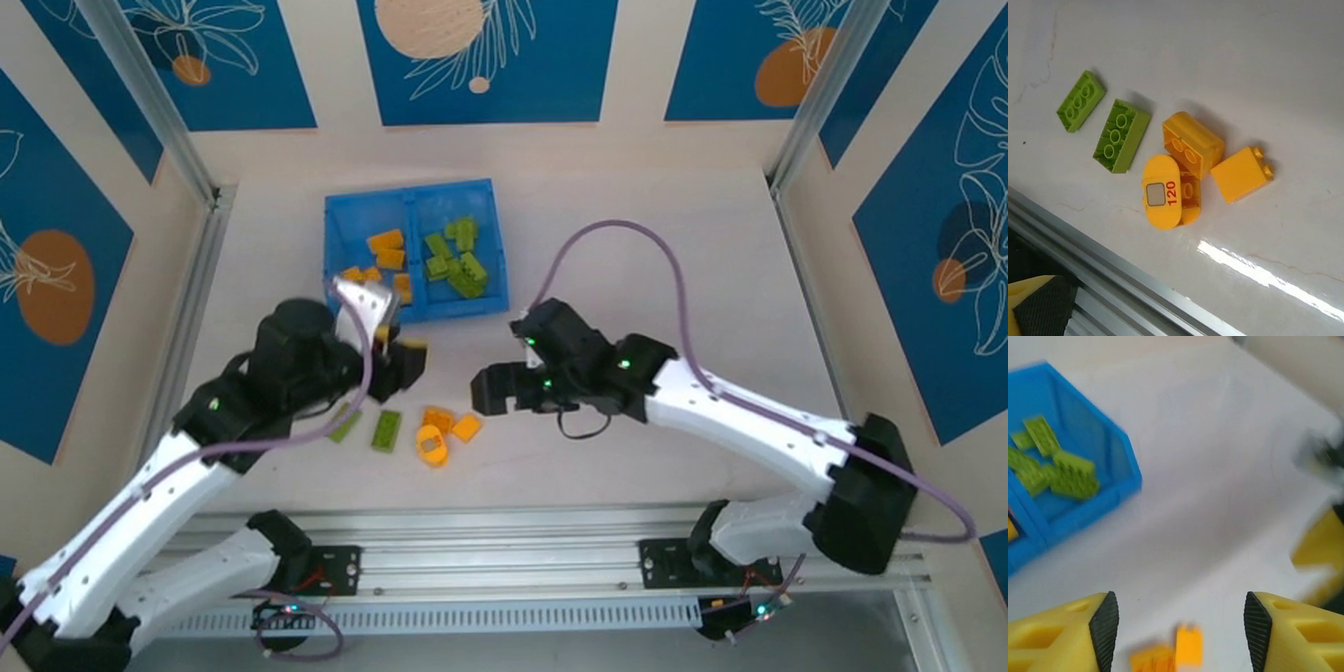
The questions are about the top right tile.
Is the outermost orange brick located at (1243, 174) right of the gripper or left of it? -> Right.
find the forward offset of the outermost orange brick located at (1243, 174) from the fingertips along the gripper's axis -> Roughly 0.148 meters.
